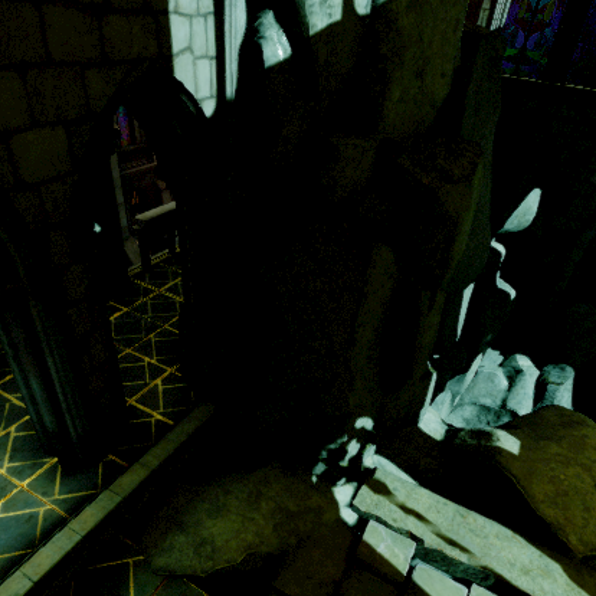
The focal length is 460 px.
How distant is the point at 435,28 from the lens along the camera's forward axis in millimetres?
6446

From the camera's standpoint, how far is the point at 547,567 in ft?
18.6

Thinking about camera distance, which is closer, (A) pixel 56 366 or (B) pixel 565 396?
(A) pixel 56 366

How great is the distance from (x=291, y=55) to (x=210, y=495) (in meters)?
5.86

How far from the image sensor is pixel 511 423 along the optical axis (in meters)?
8.00

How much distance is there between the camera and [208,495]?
627 cm

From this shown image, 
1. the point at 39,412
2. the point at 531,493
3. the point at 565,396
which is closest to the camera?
the point at 39,412

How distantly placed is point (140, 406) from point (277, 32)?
5636 mm

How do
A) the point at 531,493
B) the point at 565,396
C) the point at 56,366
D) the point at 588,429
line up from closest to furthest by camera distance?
the point at 56,366, the point at 531,493, the point at 588,429, the point at 565,396

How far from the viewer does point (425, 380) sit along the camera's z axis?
7.79 meters

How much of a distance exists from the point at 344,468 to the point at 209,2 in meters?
6.29

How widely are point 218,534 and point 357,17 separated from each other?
6.70 metres

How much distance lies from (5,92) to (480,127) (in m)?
7.87

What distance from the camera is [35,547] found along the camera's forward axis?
530 centimetres

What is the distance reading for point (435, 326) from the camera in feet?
24.3

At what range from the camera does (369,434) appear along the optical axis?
7.29 meters

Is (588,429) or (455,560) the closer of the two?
(455,560)

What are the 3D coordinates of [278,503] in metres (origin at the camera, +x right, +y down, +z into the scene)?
(-0.27, 2.95, 6.29)

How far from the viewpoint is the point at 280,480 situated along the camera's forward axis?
21.6 ft

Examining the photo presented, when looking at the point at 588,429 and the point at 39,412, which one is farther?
the point at 588,429

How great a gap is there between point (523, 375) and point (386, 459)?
1190 centimetres

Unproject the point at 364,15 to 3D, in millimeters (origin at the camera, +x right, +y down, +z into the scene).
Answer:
(823, -3364, 5944)

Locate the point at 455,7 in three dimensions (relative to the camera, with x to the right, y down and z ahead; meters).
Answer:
(2.14, -3.86, 6.61)
